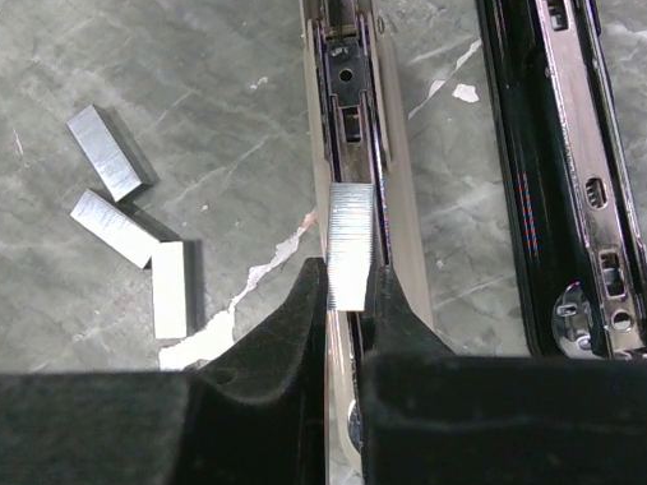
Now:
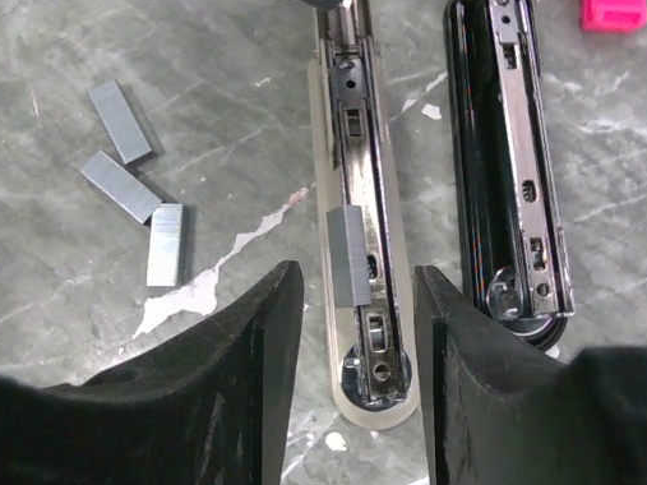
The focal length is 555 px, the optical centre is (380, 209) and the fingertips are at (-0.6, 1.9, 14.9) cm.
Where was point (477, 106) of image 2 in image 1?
[521, 81]
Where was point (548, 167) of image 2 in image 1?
[618, 151]
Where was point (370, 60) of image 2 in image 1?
[369, 41]
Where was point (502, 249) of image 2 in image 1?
[566, 262]
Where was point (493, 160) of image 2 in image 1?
[545, 148]
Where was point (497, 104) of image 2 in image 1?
[544, 79]
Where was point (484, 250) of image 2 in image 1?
[543, 264]
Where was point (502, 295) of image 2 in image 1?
[569, 317]
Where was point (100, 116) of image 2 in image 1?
[82, 149]
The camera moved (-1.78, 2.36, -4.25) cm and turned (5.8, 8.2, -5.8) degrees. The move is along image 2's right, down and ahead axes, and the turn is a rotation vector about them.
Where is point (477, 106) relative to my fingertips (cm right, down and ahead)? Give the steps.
In image 1: (521, 81)
Lens distortion: small
Corrected for the turn = (521, 81) rotated by (-5.8, -8.2, 5.8) degrees = (446, 152)
Disparity in y = 152 - 106 = 46 px
Pixels from centre = 152 - 209 = -57 px
Depth = (focal length · move down - pixels from centre · move ahead) / disparity = (555 · 2.36 - (-57) · (-4.25)) / 46 = (1309.8 - 242.25) / 46 = 1067.55 / 46 = 23.2 cm
Right of the camera = (x - centre x) · depth / focal length = (477 - 380) · 23.2 / 555 = 4.1 cm
Down from the camera = (y - centre y) · depth / focal length = (106 - 209) · 23.2 / 555 = -4.3 cm
Offset = (right, down, depth) - fingertips = (4.1, -4.3, 23.2) - (-0.6, 1.9, 14.9) = (4.7, -6.2, 8.3) cm
Would closing now pinch that exact spot? no
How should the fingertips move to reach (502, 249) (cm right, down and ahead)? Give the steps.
In image 1: (566, 262)
Lens distortion: small
Corrected for the turn = (566, 262) rotated by (-5.8, -8.2, 5.8) degrees = (475, 331)
Disparity in y = 331 - 249 = 82 px
Pixels from centre = 331 - 209 = 122 px
Depth = (focal length · move down - pixels from centre · move ahead) / disparity = (555 · 2.36 - 122 · (-4.25)) / 82 = (1309.8 - (-518.5)) / 82 = 1828.3 / 82 = 22.3 cm
Right of the camera = (x - centre x) · depth / focal length = (502 - 380) · 22.3 / 555 = 4.9 cm
Down from the camera = (y - centre y) · depth / focal length = (249 - 209) · 22.3 / 555 = 1.6 cm
Offset = (right, down, depth) - fingertips = (4.9, 1.6, 22.3) - (-0.6, 1.9, 14.9) = (5.5, -0.3, 7.4) cm
Would closing now pinch that exact spot? no
